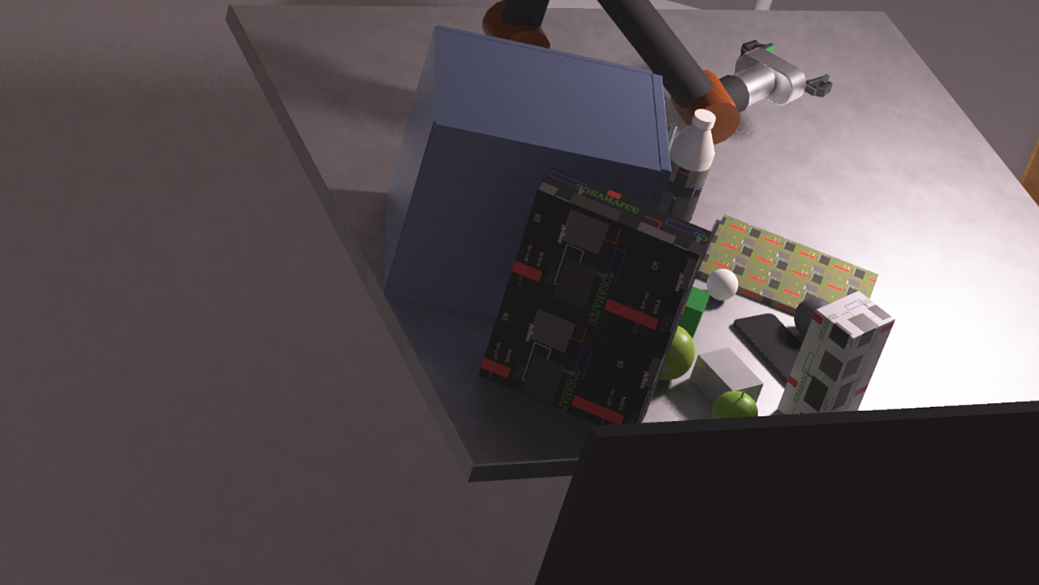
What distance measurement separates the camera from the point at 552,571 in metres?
3.558

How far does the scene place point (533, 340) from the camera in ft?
12.633

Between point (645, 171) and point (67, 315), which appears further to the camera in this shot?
point (67, 315)

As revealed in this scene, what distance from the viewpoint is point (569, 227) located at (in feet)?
12.299

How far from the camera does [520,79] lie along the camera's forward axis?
3969 mm

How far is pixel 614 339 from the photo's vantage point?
3.811 m

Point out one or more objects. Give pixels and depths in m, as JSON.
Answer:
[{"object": "box", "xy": [837, 357], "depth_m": 3.915}]

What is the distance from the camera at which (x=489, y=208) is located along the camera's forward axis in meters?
3.909

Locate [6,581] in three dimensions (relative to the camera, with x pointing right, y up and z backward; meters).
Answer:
(-0.748, -0.421, -4.466)

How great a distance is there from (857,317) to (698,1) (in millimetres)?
2519

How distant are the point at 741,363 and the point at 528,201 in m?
0.363

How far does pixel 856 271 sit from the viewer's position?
430.5 centimetres

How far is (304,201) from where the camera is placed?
17.795 ft

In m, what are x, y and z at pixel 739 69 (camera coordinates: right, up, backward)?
(0.320, 0.325, -4.466)

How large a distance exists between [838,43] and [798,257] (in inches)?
25.43

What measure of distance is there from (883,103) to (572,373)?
3.504ft

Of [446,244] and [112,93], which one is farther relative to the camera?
[112,93]
